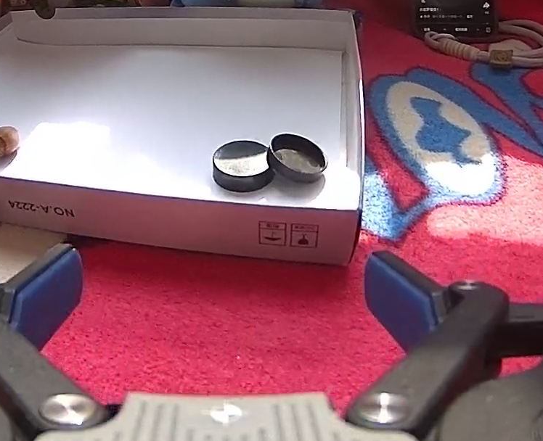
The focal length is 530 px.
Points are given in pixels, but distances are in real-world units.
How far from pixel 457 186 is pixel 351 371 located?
0.425 ft

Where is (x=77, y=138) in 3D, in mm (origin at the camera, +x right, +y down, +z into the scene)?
(-121, -49, 319)

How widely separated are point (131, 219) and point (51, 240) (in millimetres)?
49

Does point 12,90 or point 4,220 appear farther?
point 12,90

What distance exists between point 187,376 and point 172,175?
12.6cm

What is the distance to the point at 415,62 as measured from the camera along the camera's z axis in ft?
1.311

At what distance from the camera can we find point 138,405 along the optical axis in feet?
0.195

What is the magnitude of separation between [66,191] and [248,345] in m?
0.108

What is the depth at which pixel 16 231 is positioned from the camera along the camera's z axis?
0.260 metres

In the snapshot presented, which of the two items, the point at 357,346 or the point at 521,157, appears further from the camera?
the point at 521,157

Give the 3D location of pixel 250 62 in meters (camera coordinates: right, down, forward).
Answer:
(-0.015, -0.117, 0.390)

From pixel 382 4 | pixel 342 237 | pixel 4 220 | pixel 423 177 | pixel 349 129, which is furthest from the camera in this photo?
pixel 382 4

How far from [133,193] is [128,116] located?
0.125 meters

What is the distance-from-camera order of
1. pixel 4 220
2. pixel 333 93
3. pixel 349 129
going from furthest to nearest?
pixel 333 93 > pixel 349 129 > pixel 4 220

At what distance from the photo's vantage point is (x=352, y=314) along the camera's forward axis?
230mm

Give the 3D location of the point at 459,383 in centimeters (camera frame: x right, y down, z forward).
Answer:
(2.6, 2.4, 7.1)

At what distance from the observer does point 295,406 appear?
0.061 meters

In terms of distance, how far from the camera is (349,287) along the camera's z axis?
0.789 ft

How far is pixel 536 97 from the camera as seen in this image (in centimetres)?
35.4

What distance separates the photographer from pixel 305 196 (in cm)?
28.2

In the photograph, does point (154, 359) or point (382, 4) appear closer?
point (154, 359)

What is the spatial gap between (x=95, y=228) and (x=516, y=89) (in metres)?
0.304

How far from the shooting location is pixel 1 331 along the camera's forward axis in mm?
74
